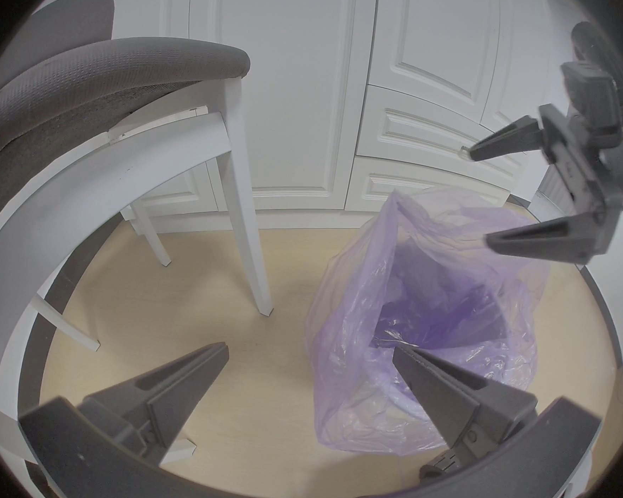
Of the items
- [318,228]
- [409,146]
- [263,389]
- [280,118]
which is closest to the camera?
[263,389]

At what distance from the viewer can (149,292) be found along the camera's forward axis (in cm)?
39.7

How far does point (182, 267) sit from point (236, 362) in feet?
1.090

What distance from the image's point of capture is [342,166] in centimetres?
48.2

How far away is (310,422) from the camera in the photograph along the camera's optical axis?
0.244 meters

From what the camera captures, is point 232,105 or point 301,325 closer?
point 232,105

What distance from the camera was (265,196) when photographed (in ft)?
1.715

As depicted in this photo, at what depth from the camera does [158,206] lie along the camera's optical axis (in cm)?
48.2

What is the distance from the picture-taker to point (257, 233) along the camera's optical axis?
25.2cm

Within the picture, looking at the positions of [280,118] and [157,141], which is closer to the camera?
[157,141]

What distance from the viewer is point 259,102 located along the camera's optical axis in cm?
34.5

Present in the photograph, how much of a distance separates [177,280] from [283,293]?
0.308 meters

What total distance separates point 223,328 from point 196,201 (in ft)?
1.271

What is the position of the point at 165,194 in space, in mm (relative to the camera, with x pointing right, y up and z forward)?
(-450, 175, 461)

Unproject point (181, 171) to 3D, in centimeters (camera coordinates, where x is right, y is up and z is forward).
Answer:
(-9.7, 5.9, 11.4)

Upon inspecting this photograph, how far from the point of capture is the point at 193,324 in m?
0.356

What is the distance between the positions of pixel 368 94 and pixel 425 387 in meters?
0.520

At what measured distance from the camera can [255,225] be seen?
0.243 meters

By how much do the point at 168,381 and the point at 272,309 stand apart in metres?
0.372

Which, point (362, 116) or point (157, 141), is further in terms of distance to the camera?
point (362, 116)

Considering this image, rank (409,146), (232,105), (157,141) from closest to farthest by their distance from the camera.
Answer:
(157,141) → (232,105) → (409,146)

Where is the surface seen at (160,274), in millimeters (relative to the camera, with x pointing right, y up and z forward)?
(-450, -72, 445)

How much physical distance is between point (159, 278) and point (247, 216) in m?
0.443
